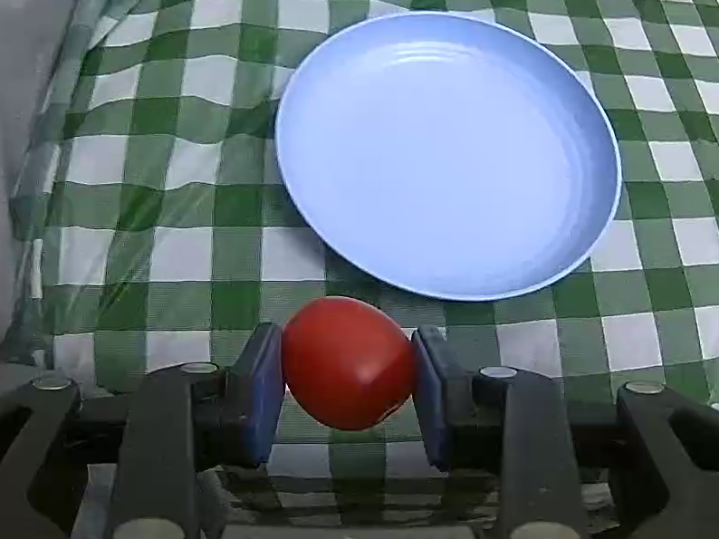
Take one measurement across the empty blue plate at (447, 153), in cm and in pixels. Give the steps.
True size ≈ 19.3 cm
Opposite edges: (291, 78), (604, 234)
Apparent size = sqrt((604 - 291)^2 + (234 - 78)^2) = 350 px
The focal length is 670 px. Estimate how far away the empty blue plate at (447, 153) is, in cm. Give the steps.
Distance from the camera = focal length * true size / apparent size = 670 * 19.3 / 350 = 36.9 cm
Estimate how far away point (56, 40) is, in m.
0.371
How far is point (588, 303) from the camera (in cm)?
33.9
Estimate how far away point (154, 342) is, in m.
0.315
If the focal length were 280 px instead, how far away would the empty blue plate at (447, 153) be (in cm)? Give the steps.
Distance from the camera = focal length * true size / apparent size = 280 * 19.3 / 350 = 15.4 cm
